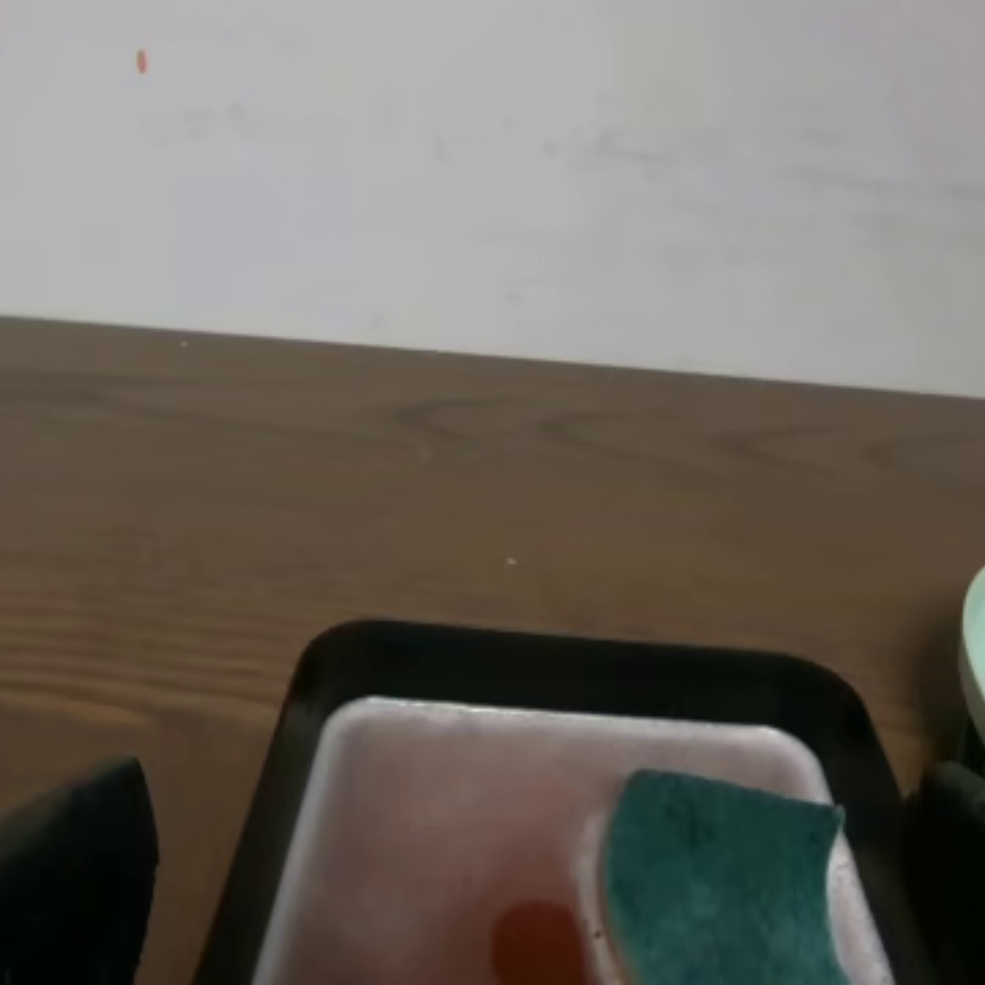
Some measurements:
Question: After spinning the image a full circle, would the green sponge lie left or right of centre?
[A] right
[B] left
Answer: [A] right

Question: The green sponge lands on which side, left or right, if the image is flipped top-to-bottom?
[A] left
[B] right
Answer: [B] right

